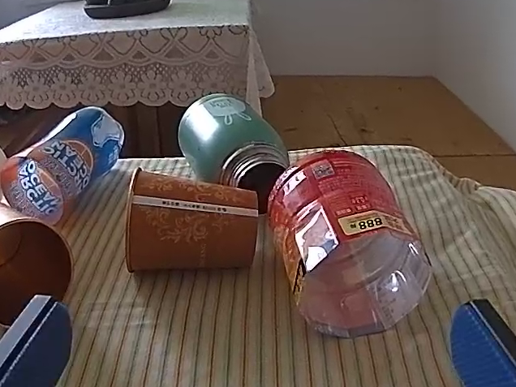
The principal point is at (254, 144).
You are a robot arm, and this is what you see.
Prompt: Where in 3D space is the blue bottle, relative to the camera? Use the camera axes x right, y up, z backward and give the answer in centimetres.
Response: [-15.9, -1.0, -38.5]

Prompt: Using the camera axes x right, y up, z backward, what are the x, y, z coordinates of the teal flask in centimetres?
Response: [-2.3, 1.8, -39.3]

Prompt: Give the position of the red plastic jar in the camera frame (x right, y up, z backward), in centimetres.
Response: [4.3, -3.9, -25.7]

